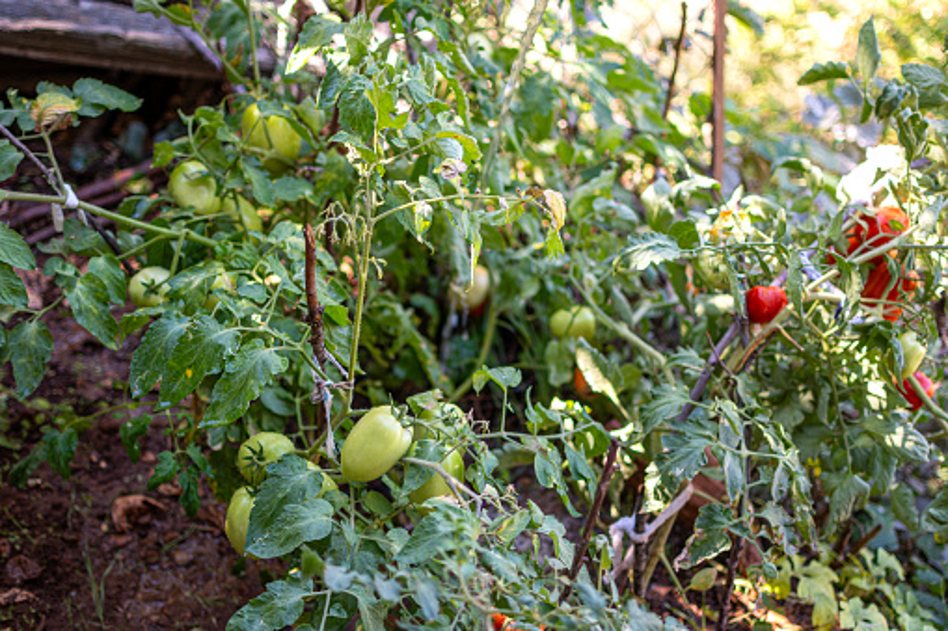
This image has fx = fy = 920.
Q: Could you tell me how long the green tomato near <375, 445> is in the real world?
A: That's around 6.3 cm.
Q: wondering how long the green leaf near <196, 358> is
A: It's about 8.1 cm long.
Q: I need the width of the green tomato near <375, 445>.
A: I'd say 4.4 cm.
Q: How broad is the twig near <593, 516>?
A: About 0.9 cm.
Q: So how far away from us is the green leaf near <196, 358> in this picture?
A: I'd estimate 73.4 cm.
